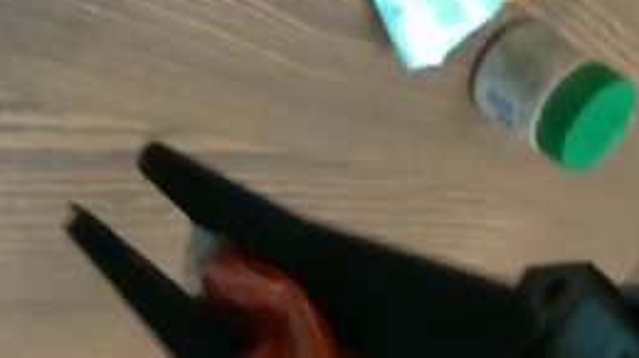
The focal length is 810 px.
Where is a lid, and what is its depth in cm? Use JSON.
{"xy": [585, 117], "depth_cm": 48.1}
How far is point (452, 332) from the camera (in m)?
0.138
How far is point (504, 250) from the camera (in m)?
0.711
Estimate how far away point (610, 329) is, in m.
0.143
